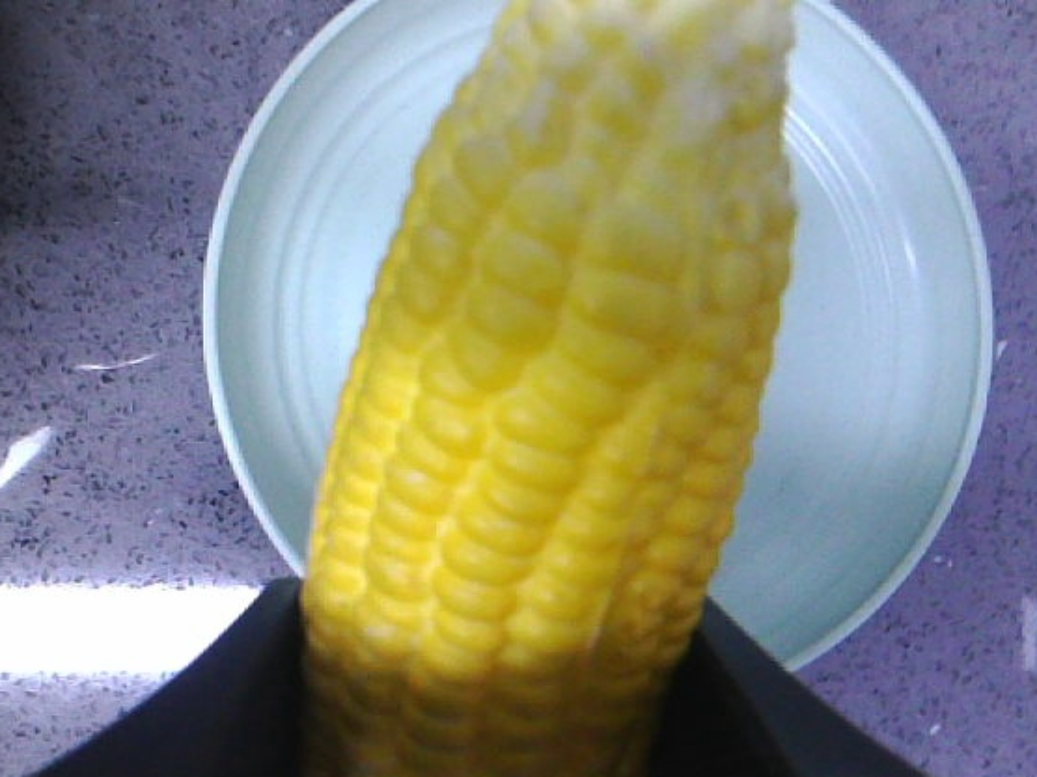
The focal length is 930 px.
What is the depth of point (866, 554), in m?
0.241
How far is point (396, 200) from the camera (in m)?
0.247
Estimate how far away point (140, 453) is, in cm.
24.6
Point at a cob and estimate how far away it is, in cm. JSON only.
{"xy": [547, 427], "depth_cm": 8.2}
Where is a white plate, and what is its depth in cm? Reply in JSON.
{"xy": [873, 405], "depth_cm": 25.0}
